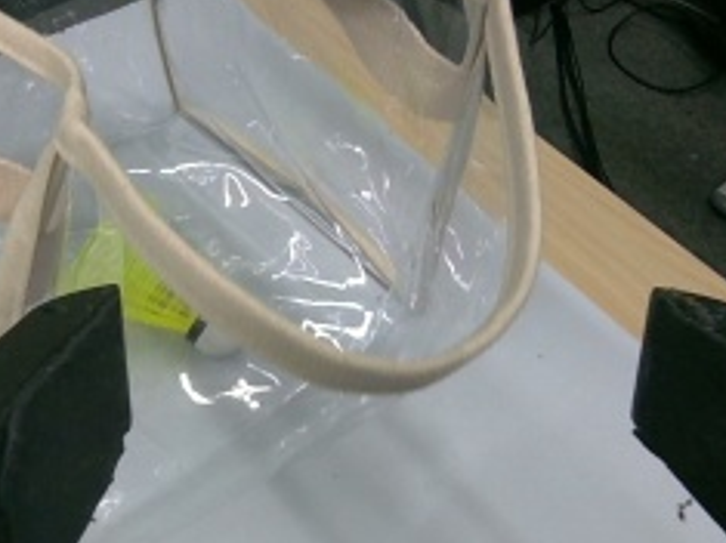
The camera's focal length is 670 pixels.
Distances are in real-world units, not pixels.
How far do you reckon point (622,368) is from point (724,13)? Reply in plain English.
I'd say 1.591 m.

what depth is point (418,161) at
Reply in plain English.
That's 0.410 m.

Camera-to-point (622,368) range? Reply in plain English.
That's 0.354 m.

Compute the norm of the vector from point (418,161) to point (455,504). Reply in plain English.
Just about 0.202 m.

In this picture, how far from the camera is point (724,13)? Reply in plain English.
Depth: 1.620 m.

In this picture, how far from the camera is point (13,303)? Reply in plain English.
I'd estimate 0.171 m.

